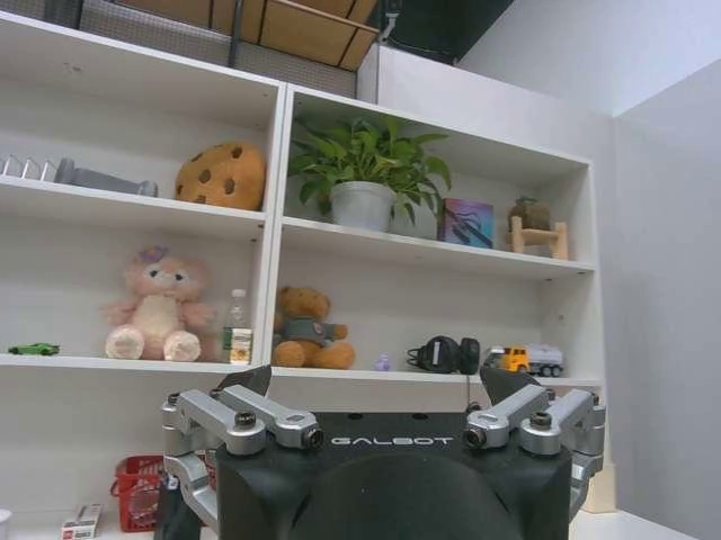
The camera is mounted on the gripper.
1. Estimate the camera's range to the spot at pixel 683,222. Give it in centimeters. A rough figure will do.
Looks like 153 cm.
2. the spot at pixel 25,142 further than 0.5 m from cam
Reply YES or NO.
YES
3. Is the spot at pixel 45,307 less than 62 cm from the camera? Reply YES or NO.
NO
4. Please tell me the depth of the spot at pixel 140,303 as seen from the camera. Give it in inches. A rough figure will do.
40 in from the camera.
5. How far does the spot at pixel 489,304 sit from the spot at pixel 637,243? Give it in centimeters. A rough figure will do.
I'd say 69 cm.
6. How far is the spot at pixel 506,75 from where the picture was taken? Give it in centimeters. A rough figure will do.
Roughly 270 cm.
